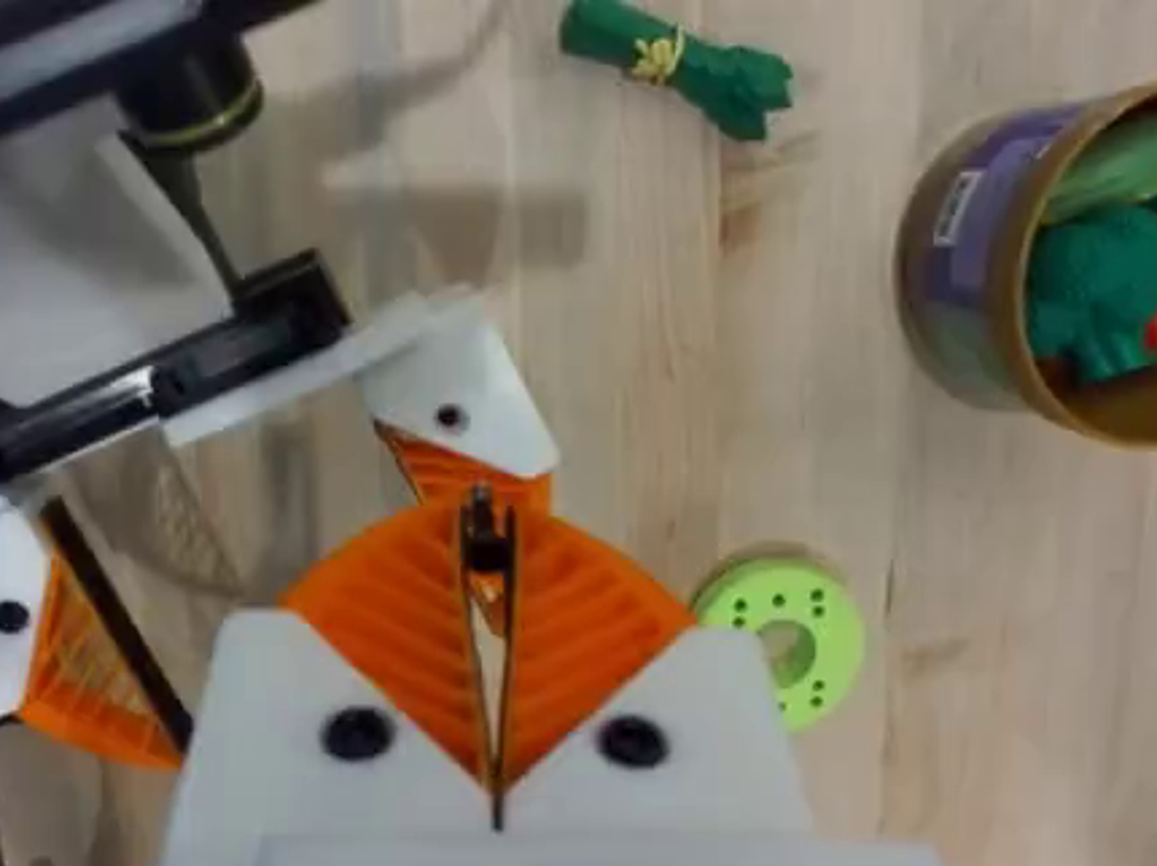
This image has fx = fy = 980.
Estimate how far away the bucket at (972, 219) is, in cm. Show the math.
Physical size ≈ 13.1 cm
Opposite edges: (1108, 98), (1108, 439)
Size in pixels = 439 − 98 = 341 px
Depth = focal length × physical size / size in pixels = 980 × 13.1 / 341 = 37.6 cm
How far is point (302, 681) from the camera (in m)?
0.15
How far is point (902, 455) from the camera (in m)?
0.48
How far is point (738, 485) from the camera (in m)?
0.47
